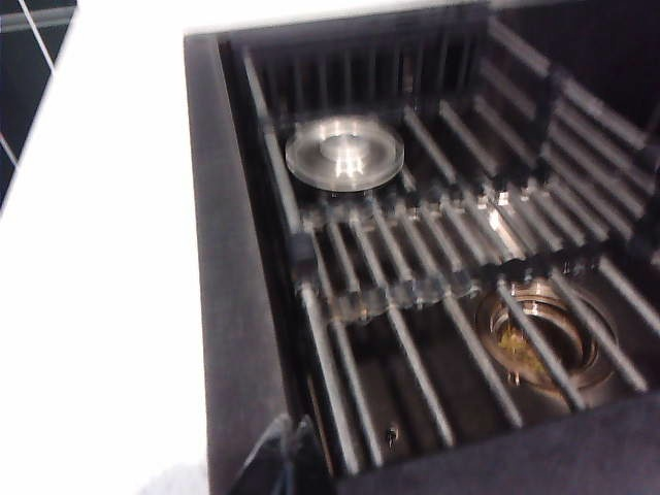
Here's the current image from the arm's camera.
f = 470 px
> How far does the camera sit from the surface at <632, 152>? Tell me briefly.
25.3 cm or so.
> The surface at <339, 147> is how far from the camera? Answer in a sentence.
It's roughly 33.6 cm from the lens.
> what is distance of the surface at <35, 101> to the camera
Tell me briefly.
Approximately 47.3 cm.
> Camera-to-surface at <100, 387> range? Tell me briefly.
14.9 cm, roughly.
> What's the depth of the surface at <425, 378> in this frame? Answer in a sentence.
I'd say 22.3 cm.
